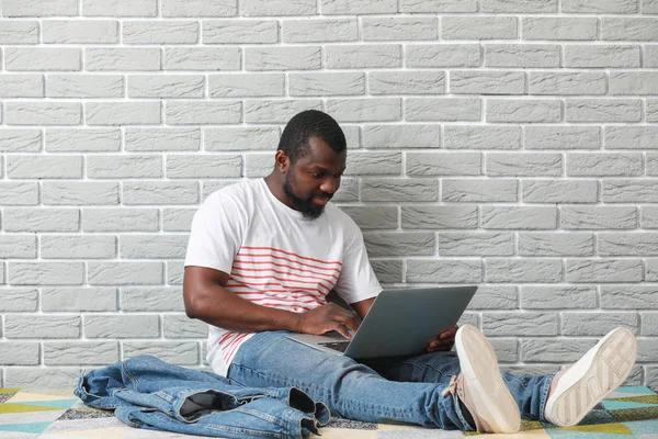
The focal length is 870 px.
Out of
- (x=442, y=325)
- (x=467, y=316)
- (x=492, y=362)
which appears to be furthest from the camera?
(x=467, y=316)

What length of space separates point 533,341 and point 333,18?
1308mm

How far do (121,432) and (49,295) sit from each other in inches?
38.5

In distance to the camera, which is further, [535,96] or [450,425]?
[535,96]

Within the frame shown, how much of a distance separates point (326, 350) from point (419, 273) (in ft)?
2.44

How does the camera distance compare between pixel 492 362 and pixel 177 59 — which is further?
pixel 177 59

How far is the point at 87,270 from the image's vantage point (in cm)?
298

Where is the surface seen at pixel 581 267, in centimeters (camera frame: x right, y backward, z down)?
(87, -299, 16)

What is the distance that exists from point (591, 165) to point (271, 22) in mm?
1204

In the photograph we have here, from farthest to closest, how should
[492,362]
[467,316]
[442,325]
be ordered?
[467,316] → [442,325] → [492,362]

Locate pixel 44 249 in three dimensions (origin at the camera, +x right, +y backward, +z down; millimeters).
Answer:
(-978, -2982, 104)

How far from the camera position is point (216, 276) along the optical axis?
8.33 ft

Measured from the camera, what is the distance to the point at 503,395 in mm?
2014

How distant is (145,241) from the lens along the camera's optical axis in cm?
298

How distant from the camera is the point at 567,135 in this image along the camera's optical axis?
2.99m

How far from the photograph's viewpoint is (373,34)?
9.73 ft

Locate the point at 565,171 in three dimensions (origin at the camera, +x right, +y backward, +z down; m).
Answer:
(0.82, -2.99, -0.16)

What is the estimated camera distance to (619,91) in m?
2.98

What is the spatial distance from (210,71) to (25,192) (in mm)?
756

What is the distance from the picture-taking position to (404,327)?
2.41 metres

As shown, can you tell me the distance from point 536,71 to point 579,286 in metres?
0.76

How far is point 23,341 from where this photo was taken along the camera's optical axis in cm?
298
